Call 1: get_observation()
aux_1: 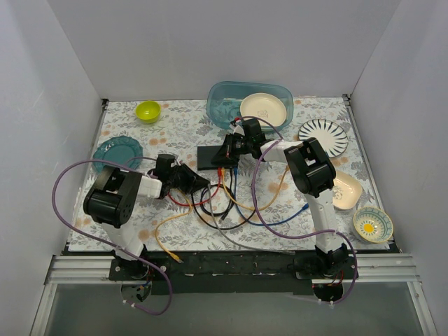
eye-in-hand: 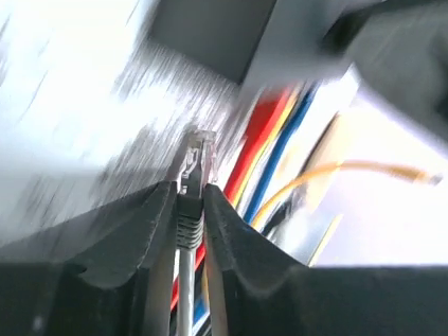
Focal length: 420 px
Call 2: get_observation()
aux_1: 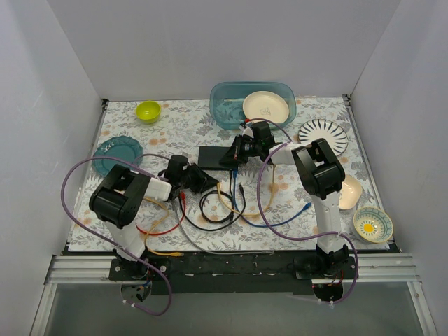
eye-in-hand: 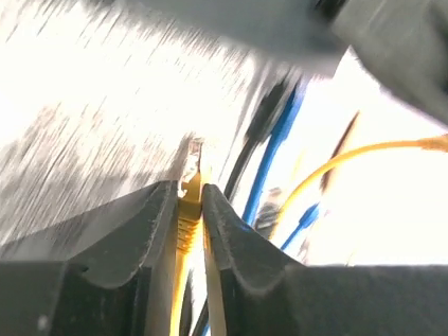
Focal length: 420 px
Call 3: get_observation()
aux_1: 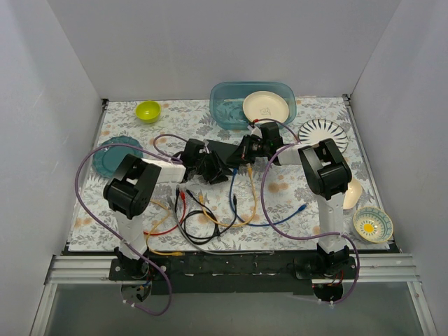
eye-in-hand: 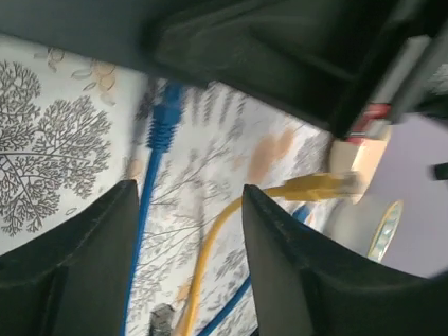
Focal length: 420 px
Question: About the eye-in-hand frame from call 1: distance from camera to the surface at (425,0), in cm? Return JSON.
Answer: {"value_cm": 13.3}

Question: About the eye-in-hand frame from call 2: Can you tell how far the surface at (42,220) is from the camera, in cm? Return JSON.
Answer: {"value_cm": 10.0}

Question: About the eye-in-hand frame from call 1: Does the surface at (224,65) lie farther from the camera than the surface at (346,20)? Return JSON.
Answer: {"value": false}

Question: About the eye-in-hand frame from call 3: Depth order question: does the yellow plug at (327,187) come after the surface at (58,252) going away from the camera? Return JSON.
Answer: {"value": true}

